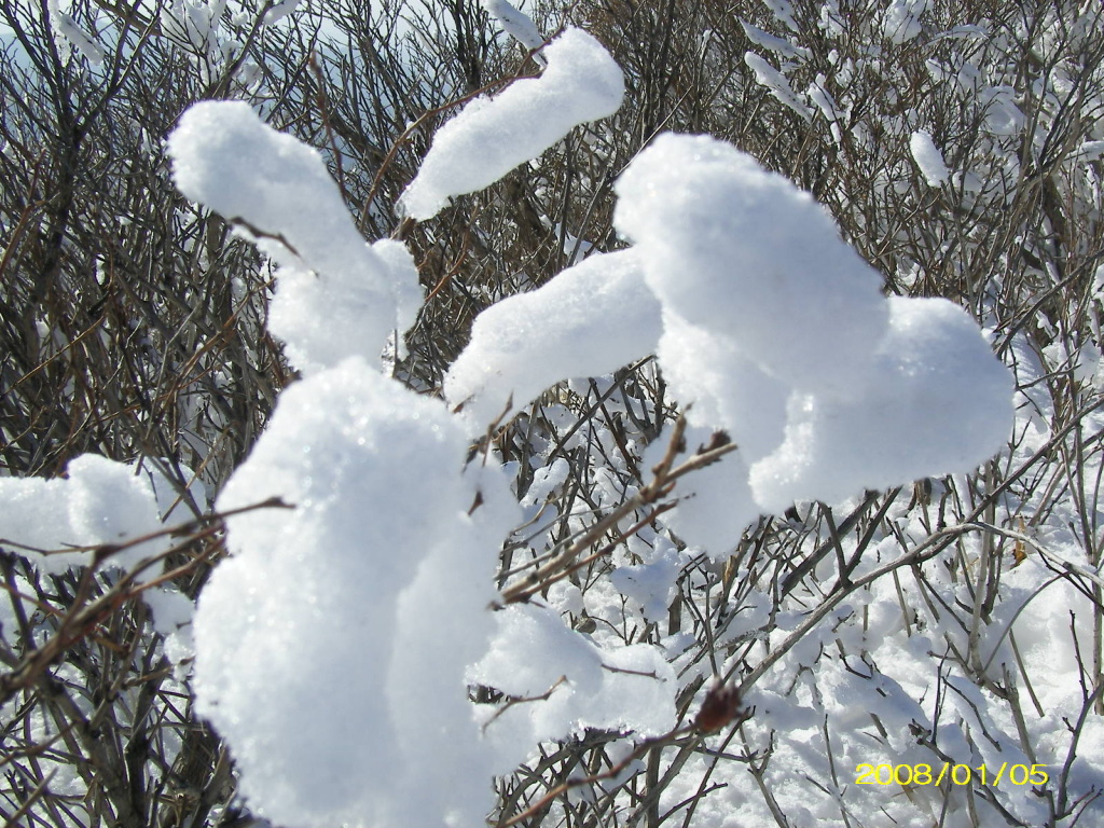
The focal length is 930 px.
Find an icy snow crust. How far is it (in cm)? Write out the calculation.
Location: (516, 124)
Edges: (400, 208), (611, 57)
Size in pixels = sqrt((611 - 400)^2 + (208 - 57)^2) = 259 px
True size: about 14.0 cm
Distance = focal length * true size / size in pixels = 930 * 14.0 / 259 = 50.3 cm
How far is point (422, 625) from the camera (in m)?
0.37
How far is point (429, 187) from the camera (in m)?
0.50
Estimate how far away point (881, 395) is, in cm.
34.7
